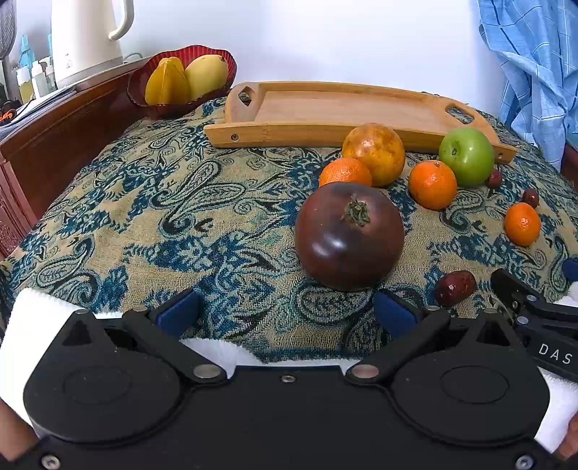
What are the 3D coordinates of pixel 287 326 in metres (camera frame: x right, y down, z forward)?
(0.000, 0.052, 0.136)

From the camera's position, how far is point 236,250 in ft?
0.57

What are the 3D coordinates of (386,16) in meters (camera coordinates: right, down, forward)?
(0.250, -0.532, 0.490)

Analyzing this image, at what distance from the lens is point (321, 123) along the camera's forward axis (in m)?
0.25

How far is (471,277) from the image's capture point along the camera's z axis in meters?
0.14

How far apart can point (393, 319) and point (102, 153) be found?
0.45m

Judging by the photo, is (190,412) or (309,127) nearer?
(190,412)

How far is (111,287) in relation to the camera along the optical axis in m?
0.15

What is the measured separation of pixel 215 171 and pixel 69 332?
19.2cm

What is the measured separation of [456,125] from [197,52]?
1.713 feet

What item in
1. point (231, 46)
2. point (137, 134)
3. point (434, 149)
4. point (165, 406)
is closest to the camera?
point (165, 406)

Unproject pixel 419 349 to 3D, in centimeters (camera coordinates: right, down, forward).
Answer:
(3.9, 3.6, 6.7)

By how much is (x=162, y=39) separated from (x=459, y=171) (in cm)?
75.0

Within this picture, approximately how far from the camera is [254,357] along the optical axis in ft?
0.40

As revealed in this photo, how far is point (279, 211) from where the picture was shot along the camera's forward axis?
0.19 meters

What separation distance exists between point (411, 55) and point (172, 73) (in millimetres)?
590

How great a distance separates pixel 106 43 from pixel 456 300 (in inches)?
25.75

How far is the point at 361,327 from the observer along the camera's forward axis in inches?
5.30

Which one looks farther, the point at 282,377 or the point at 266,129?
the point at 266,129

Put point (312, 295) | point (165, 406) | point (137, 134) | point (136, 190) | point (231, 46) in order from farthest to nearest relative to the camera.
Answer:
point (231, 46), point (137, 134), point (136, 190), point (312, 295), point (165, 406)

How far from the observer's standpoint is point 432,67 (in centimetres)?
56.2

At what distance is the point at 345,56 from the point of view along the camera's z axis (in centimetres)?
57.7

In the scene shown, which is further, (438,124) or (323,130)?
(438,124)
